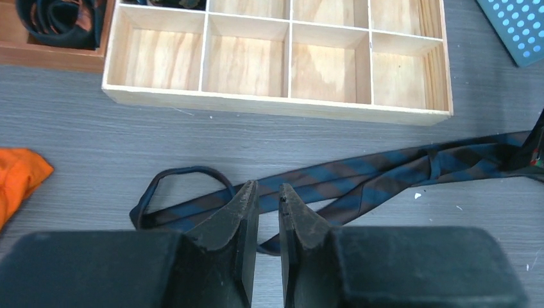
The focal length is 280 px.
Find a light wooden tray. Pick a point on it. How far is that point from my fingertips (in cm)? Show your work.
Where the fingertips would meet: at (267, 189), depth ≈ 14.9 cm
Light wooden tray: at (333, 59), depth ≈ 40.8 cm
Ahead = object depth - fingertip depth = 40.8 - 14.9 = 25.9 cm
Right of the fingertips ≈ 9.3 cm
Down from the fingertips ≈ -16.0 cm
Straight-line distance = √(ahead² + right² + down²) = √(25.9² + 9.3² + (-16.0)²) = 31.8 cm
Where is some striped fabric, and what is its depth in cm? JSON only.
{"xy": [363, 179], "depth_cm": 38.2}
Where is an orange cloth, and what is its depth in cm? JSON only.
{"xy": [25, 169], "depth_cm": 31.0}
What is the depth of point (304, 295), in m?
0.062
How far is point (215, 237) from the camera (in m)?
0.077
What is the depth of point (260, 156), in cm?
37.3
